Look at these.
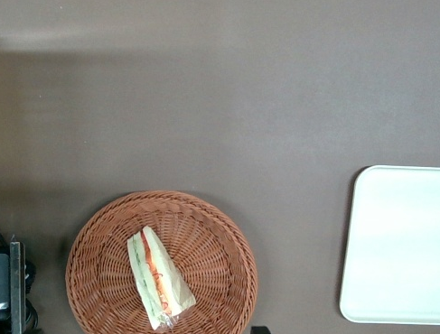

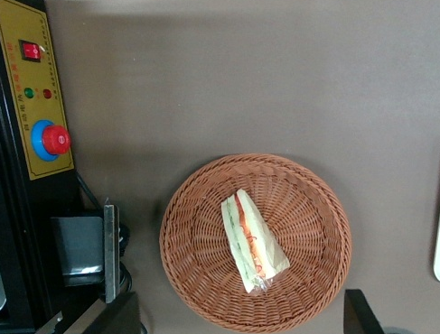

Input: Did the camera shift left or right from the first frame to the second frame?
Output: left
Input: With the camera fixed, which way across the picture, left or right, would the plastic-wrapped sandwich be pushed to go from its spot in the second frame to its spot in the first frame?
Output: left
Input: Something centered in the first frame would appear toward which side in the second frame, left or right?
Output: right
